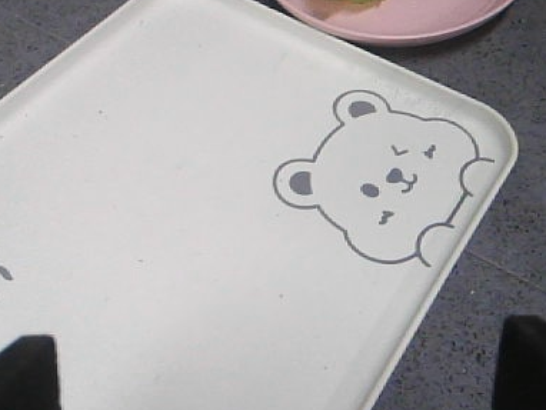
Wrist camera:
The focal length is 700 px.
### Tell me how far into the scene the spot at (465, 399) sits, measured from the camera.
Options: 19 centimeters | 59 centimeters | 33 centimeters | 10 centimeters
33 centimeters

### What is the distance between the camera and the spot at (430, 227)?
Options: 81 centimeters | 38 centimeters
38 centimeters

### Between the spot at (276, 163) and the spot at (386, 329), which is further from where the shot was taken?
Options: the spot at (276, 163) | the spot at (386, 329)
the spot at (276, 163)

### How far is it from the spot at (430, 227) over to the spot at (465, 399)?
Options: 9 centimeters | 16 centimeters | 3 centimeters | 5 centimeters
9 centimeters

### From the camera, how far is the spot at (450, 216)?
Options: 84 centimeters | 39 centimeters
39 centimeters

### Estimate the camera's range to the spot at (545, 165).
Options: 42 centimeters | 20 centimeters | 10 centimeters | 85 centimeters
42 centimeters

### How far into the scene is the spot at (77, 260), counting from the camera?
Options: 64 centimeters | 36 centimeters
36 centimeters

